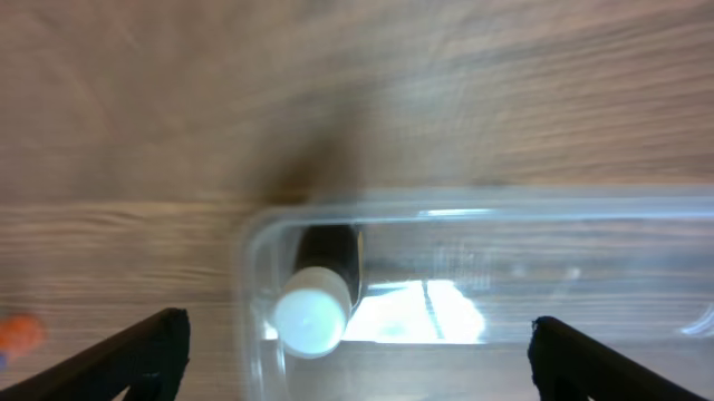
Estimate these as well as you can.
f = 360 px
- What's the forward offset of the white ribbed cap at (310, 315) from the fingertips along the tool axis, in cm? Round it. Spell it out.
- Three centimetres.
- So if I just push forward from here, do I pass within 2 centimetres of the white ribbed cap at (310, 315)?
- No.
